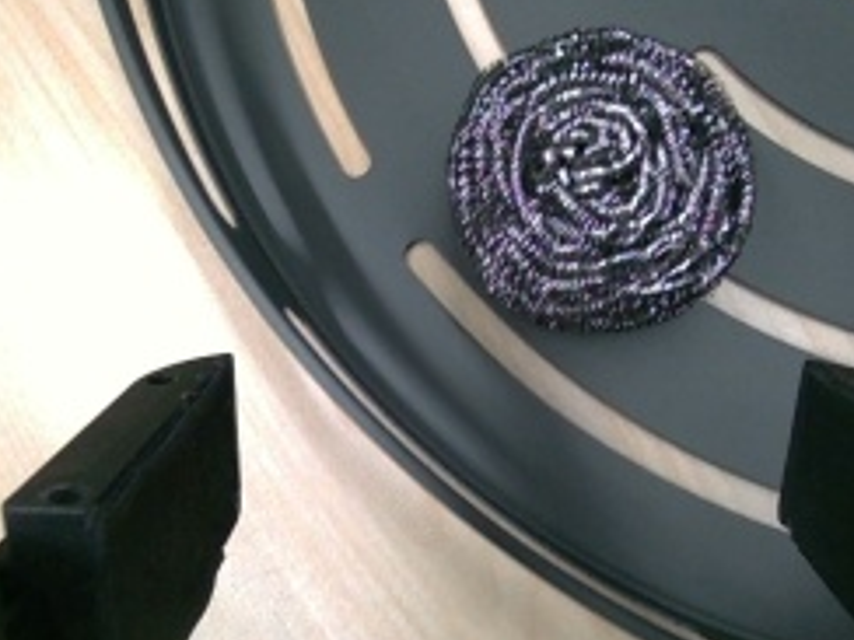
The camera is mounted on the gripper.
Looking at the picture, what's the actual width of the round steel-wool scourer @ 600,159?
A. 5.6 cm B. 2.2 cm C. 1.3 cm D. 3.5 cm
A
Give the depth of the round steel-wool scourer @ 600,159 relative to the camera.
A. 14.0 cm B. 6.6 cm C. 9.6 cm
A
